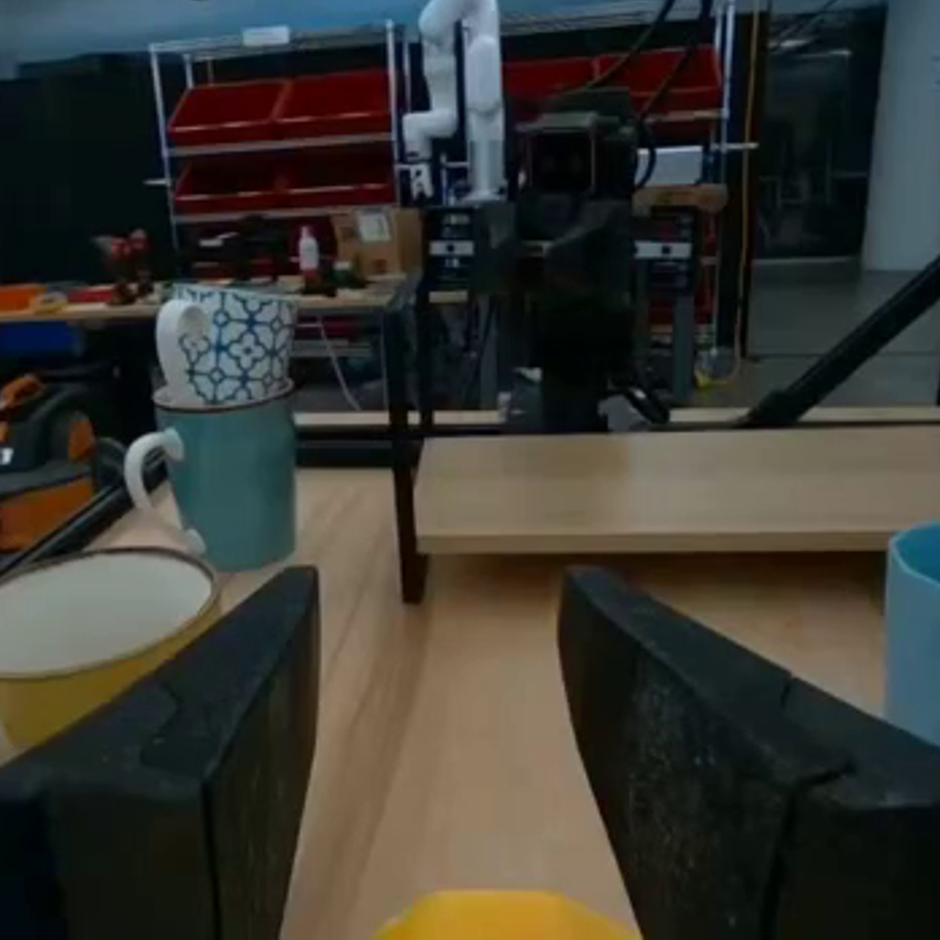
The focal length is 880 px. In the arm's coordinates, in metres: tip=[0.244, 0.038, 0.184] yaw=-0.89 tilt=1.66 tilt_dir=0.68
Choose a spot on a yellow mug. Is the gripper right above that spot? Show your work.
Yellow mug: pixel (60, 633)
Spot straight below the gripper: below the image
Gap right in the image ~ -0.119 m
Gap up in the image ~ 0.163 m
Image right, in the arm's axes = (cos(yaw), sin(yaw)) = (cos(-0.89), sin(-0.89)) = (0.629, -0.777)
Image up, in the arm's axes = (-sin(yaw), cos(yaw)) = (0.777, 0.629)
Move = gap right * image right + gap up * image up = -0.119 * (0.629, -0.777) + 0.163 * (0.777, 0.629) = (0.052, 0.195) m
New position = tip + move = (0.244, 0.038) + (0.052, 0.195) = (0.296, 0.233) m
Distance to move = sqrt(0.052**2 + 0.195**2) = 0.202 m
Lined up (within 0.02 m)? 0.202 >= 0.02, so no
